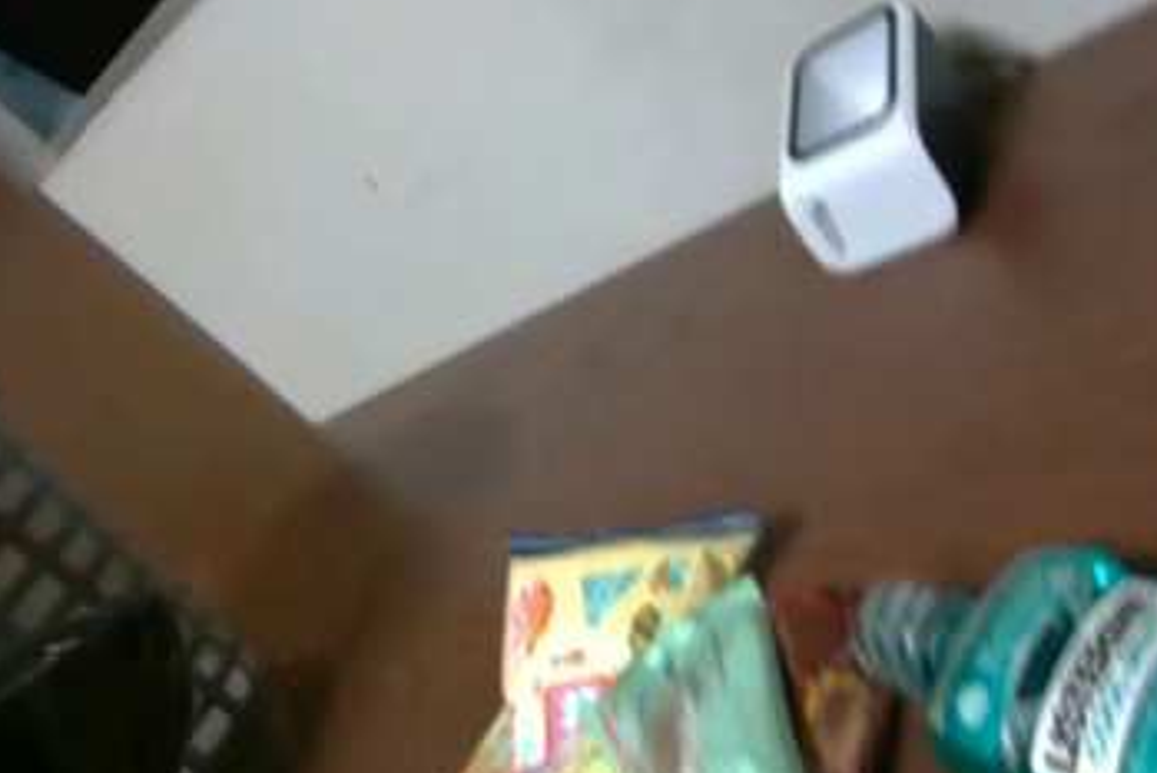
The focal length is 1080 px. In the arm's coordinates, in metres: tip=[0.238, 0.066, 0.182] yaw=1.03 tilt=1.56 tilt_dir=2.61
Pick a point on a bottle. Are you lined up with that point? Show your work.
Bottle: at (1102, 695)
Where the gripper would land if lowered vertically: below the image
Gap right in the image ≈ -0.010 m
Gap up in the image ≈ 0.116 m
Image right, in the arm's axes = (cos(yaw), sin(yaw)) = (cos(1.03), sin(1.03)) = (0.515, 0.857)
Image up, in the arm's axes = (-sin(yaw), cos(yaw)) = (-0.857, 0.515)
Move = gap right × image right + gap up × image up = -0.010 × (0.515, 0.857) + 0.116 × (-0.857, 0.515) = (-0.105, 0.051) m
Goal = tip + move = (0.238, 0.066) + (-0.105, 0.051) = (0.133, 0.117) m
Length of the move = √((-0.105)² + 0.051²) = 0.117 m
Lined up (within 0.02 m)? 0.117 ≥ 0.02, so no
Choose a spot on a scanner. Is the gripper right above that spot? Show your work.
Scanner: at (873, 140)
Where the gripper would land if lowered vertically: below the image
Gap right in the image ≈ -0.002 m
Gap up in the image ≈ 0.421 m
Image right, in the arm's axes = (cos(yaw), sin(yaw)) = (cos(1.03), sin(1.03)) = (0.515, 0.857)
Image up, in the arm's axes = (-sin(yaw), cos(yaw)) = (-0.857, 0.515)
Move = gap right × image right + gap up × image up = -0.002 × (0.515, 0.857) + 0.421 × (-0.857, 0.515) = (-0.362, 0.215) m
Goal = tip + move = (0.238, 0.066) + (-0.362, 0.215) = (-0.124, 0.281) m
Length of the move = √((-0.362)² + 0.215²) = 0.421 m
Lined up (within 0.02 m)? 0.421 ≥ 0.02, so no
